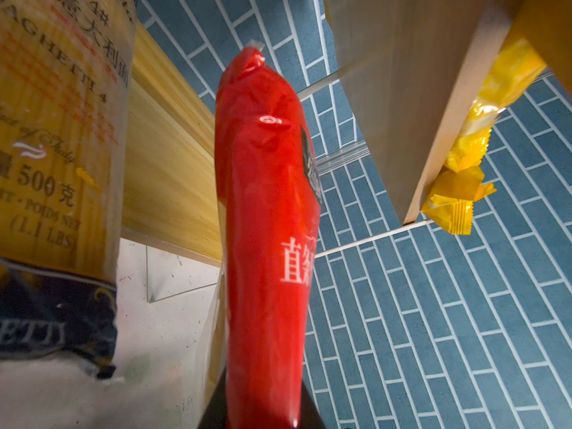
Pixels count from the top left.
Looking through the camera, the point at (477, 265) is about 56.2 cm away.
Between the point at (195, 307) and the point at (347, 290), the one lying at greater depth is the point at (347, 290).
The distance between the lens and the point at (311, 41) is 42.5 cm.
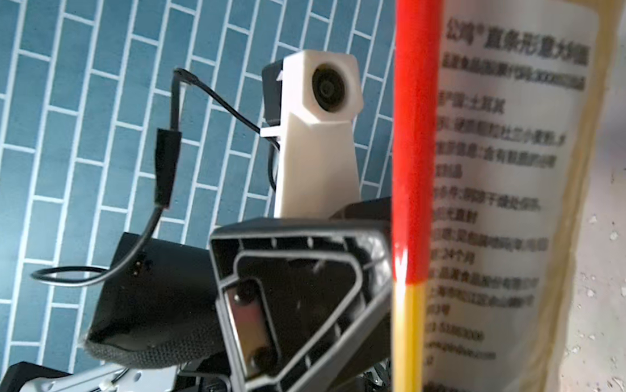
Looking through the camera, the point at (205, 61) is about 66.7 cm away.
Between the point at (563, 25) and the point at (81, 114), the one lying at greater depth is the point at (81, 114).
The distance between the lens and the point at (263, 45) is 67.7 cm.
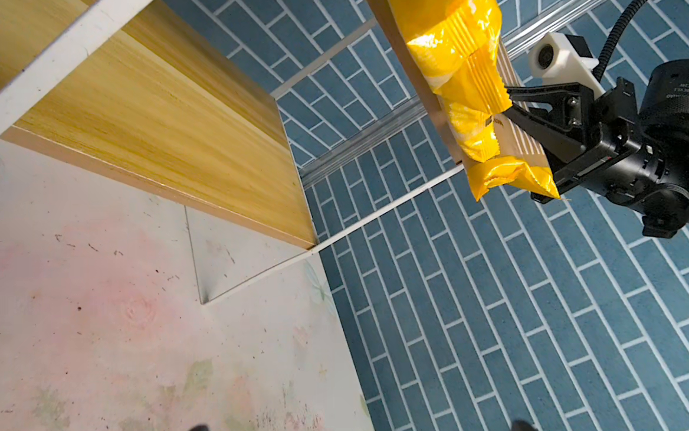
Looking through the camera, the point at (251, 111) is about 43.0 cm away.
Between the point at (455, 343) and the point at (67, 52), the one lying at greater depth is the point at (455, 343).
The distance between the lens and the point at (488, 26) is 15.7 cm.
